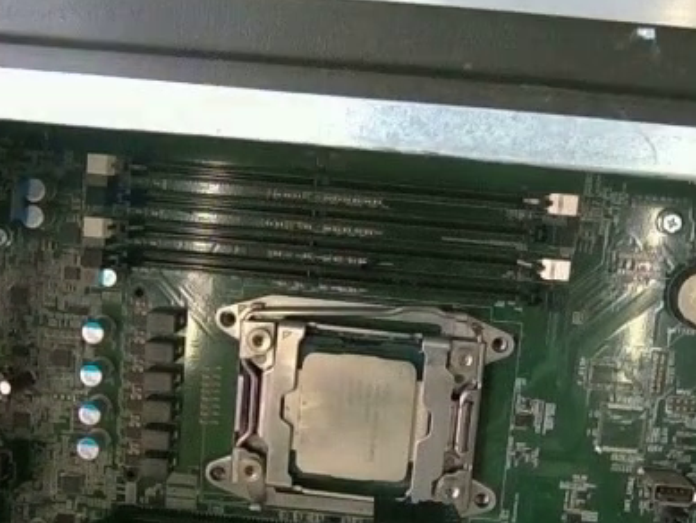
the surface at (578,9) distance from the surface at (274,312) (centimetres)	15.5
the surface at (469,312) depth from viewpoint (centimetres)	24.5
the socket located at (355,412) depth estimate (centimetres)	24.3
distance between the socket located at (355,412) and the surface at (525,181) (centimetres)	9.7
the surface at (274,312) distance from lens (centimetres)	24.5
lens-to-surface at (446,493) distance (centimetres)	24.6
